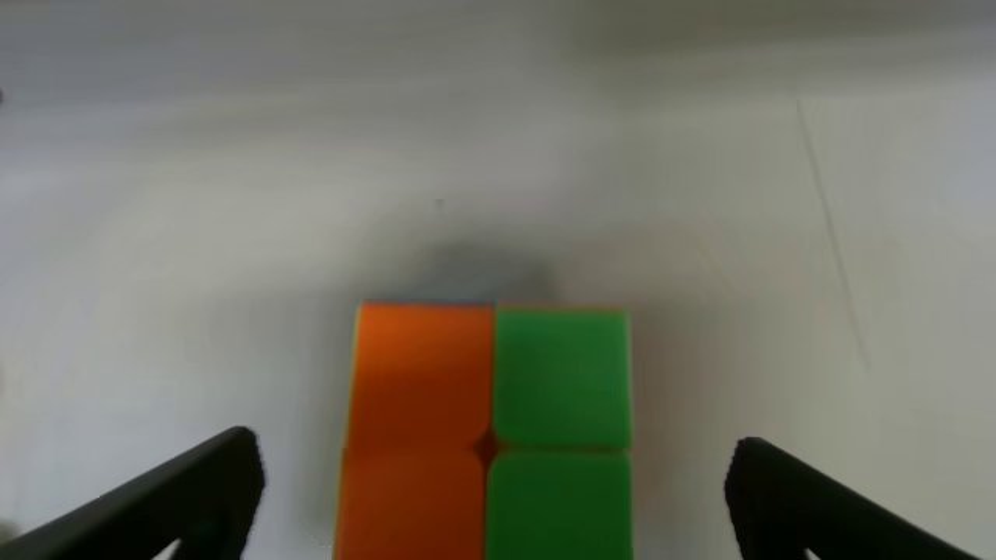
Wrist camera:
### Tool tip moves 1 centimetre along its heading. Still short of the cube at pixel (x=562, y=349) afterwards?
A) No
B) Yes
B

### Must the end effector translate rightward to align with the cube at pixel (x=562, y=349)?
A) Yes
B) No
A

